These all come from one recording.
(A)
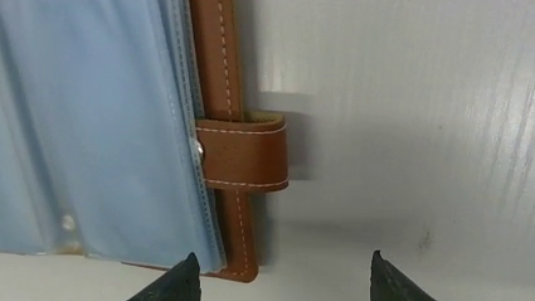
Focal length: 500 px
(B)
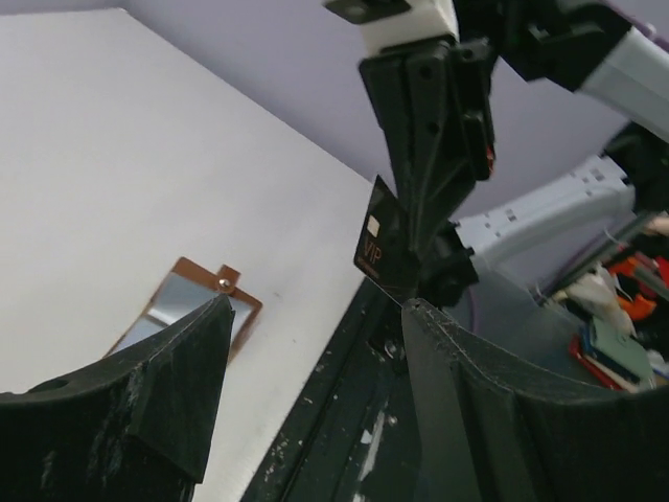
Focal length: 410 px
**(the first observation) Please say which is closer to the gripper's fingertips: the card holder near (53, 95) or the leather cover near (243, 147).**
leather cover

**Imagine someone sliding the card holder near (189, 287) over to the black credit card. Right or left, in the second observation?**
right

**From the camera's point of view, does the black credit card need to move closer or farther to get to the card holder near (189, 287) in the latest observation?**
farther

